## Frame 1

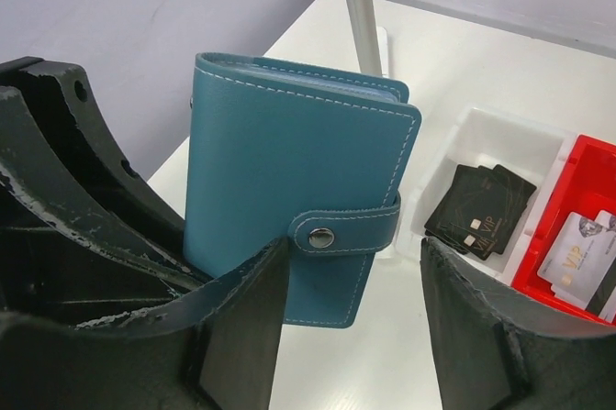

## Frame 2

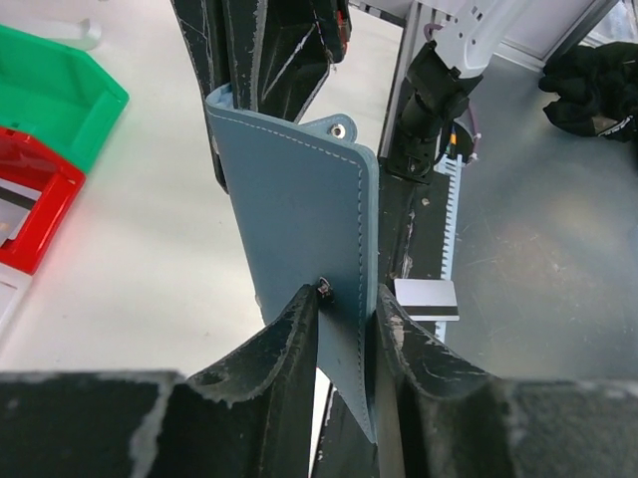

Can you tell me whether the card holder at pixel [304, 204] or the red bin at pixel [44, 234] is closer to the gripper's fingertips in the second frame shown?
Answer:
the card holder
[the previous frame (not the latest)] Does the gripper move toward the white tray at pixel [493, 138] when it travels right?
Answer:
yes
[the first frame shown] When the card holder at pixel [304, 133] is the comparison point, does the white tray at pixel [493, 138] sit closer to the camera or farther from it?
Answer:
farther
